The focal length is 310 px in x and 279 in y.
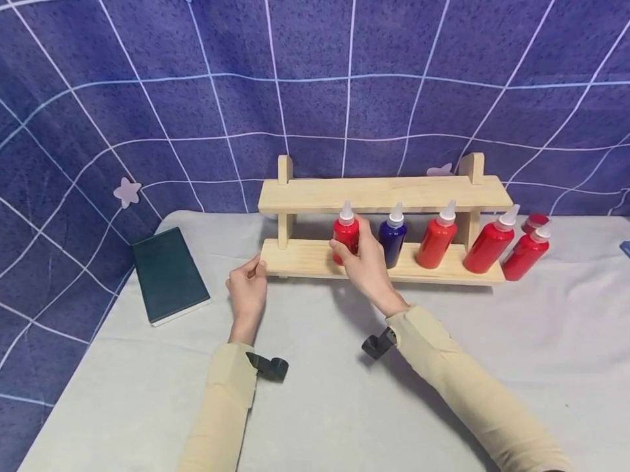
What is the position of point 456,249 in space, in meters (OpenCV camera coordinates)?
(0.239, 0.026, 0.543)

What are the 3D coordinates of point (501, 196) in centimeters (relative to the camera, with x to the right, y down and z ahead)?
(29.0, -6.8, 50.2)

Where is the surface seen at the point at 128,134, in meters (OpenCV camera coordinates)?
(-0.327, -0.198, 0.532)

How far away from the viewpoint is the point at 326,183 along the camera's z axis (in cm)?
54.5

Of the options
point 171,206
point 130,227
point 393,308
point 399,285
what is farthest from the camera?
point 171,206

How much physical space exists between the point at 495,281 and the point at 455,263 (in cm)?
6.3

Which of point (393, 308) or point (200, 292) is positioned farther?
point (200, 292)

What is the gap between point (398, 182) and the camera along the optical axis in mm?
534

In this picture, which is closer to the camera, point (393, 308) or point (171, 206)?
point (393, 308)

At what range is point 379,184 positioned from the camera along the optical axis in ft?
1.769

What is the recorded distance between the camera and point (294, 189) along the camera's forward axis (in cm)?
53.9

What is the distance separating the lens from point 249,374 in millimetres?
390

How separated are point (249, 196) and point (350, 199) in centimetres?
24.8

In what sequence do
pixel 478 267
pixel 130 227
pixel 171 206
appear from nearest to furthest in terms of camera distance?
pixel 478 267
pixel 130 227
pixel 171 206

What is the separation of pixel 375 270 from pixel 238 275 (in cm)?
20.9

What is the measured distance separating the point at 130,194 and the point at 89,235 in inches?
5.26

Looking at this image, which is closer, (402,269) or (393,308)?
(393,308)

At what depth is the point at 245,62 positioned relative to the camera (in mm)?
429

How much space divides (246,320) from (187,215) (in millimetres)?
365

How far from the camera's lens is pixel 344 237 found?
1.529ft

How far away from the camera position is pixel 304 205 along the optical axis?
519 mm

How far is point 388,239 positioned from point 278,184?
8.58 inches

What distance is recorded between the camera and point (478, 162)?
51.8cm
